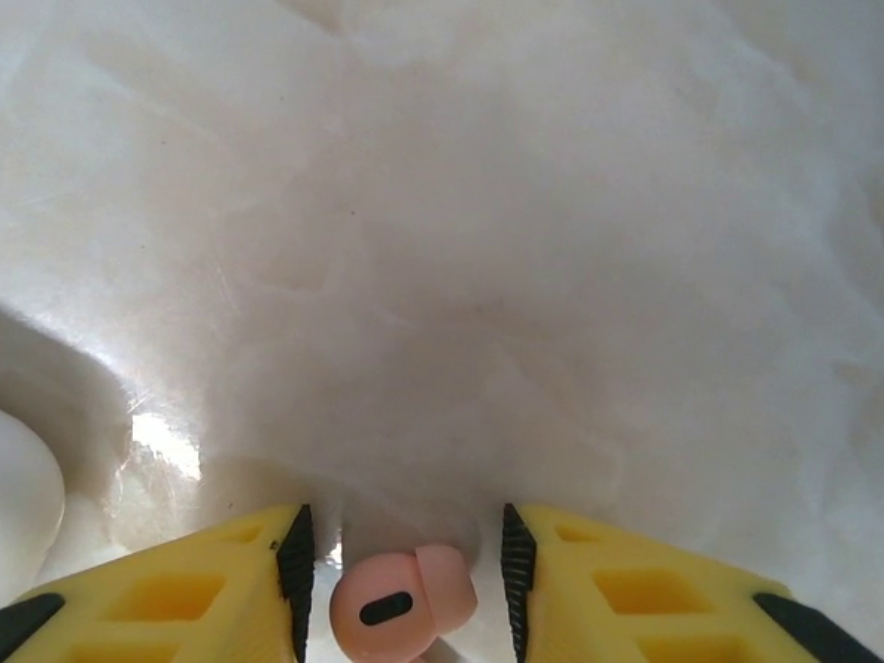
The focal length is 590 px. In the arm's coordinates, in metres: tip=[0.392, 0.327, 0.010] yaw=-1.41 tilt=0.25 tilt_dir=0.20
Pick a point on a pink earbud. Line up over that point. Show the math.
Pink earbud: pixel (395, 602)
Going straight down, the gripper lands at: (411, 533)
Gap right in the picture ≈ -0.002 m
Gap up in the picture ≈ -0.006 m
Picture right, in the arm's axes = (cos(yaw), sin(yaw)) = (cos(-1.41), sin(-1.41)) = (0.160, -0.987)
Picture up, in the arm's axes = (-sin(yaw), cos(yaw)) = (0.987, 0.160)
Move = gap right · picture right + gap up · picture up = -0.002 · (0.160, -0.987) + (-0.006) · (0.987, 0.160) = (-0.006, 0.001) m
Target = tip + move = (0.392, 0.327) + (-0.006, 0.001) = (0.386, 0.328) m
Distance to move = √((-0.006)² + 0.001²) = 0.006 m
Lined up to begin with (within 0.02 m)? 0.006 < 0.02, so yes
